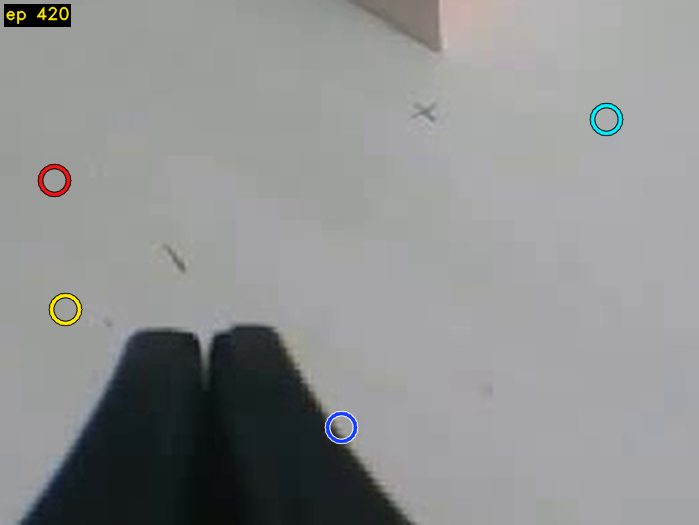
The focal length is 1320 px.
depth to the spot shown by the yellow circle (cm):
47.3
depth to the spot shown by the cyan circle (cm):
48.5
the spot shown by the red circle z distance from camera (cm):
49.6
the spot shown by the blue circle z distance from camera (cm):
44.6
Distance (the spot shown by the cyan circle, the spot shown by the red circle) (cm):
20.5
